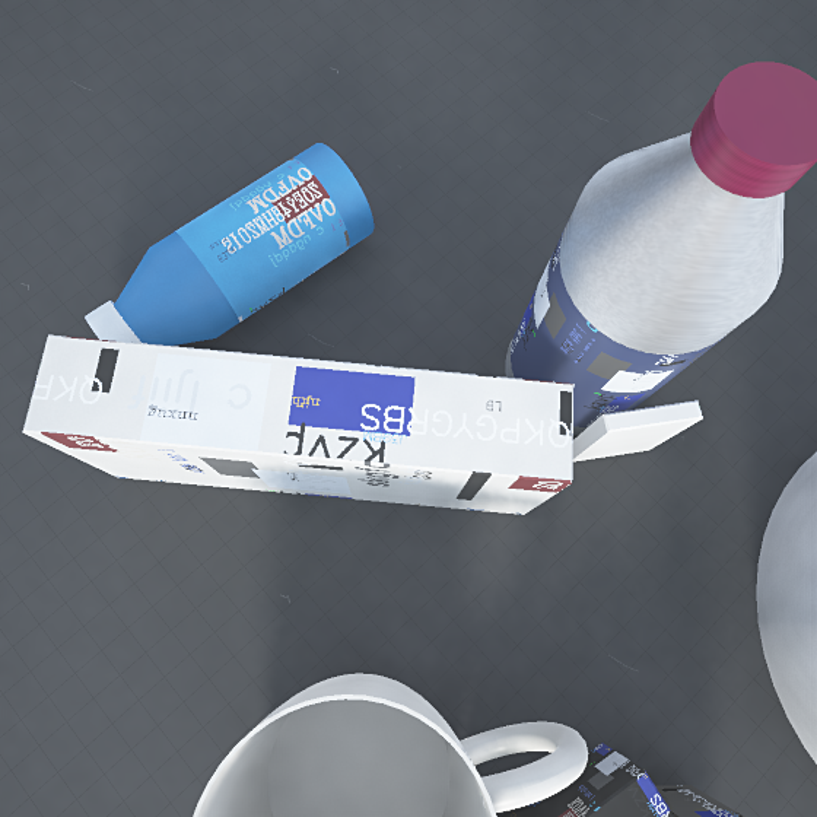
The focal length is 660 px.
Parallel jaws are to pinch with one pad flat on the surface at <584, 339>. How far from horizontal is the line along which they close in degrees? 0°.
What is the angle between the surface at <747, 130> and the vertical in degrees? 90°.
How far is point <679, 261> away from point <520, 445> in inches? 3.2 inches.
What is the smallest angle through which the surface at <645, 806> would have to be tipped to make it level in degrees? 0°.
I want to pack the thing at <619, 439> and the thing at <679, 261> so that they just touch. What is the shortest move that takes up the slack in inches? 0.2 inches.
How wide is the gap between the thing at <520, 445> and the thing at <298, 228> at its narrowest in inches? 0.4 inches.
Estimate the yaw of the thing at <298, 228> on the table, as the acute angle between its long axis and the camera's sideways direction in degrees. 38°.
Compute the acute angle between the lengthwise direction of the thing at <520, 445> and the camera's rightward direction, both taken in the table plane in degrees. 5°.
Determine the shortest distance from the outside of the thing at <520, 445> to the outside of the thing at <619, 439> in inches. 0.8 inches.
